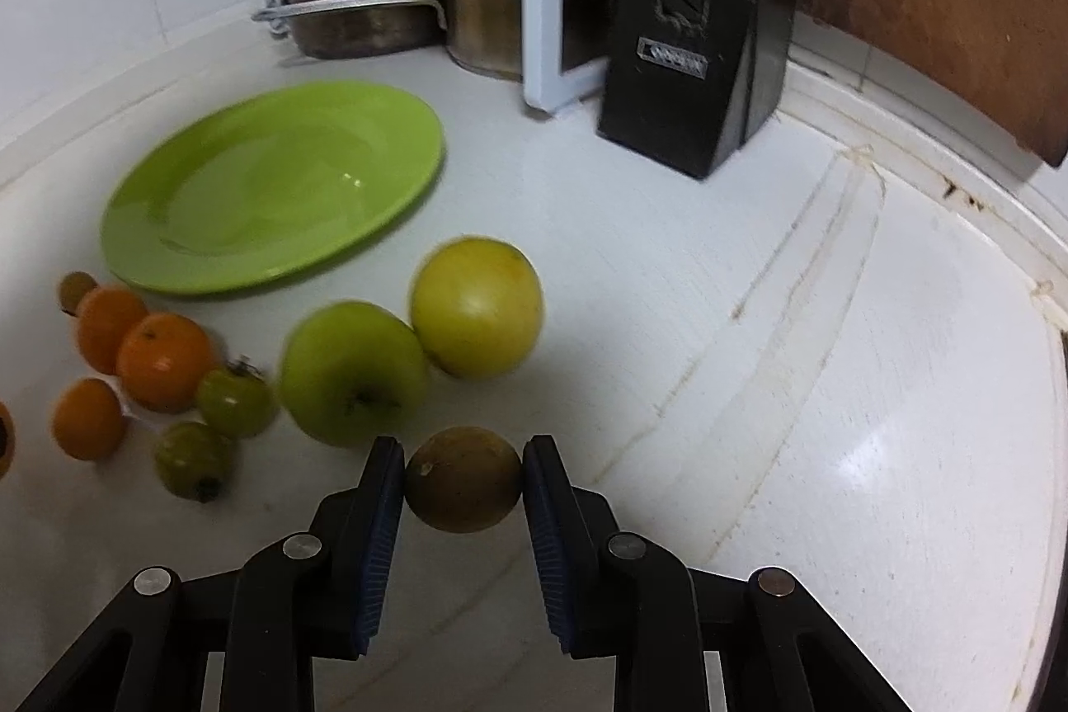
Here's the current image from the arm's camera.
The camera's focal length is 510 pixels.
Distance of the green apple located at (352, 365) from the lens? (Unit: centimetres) 14.9 centimetres
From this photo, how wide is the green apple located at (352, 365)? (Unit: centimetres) 4.8 centimetres
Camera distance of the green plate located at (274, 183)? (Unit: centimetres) 28.9 centimetres
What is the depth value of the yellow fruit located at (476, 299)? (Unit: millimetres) 165 millimetres
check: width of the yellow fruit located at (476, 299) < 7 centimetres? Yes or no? Yes
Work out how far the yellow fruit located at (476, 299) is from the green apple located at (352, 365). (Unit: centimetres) 4.6 centimetres
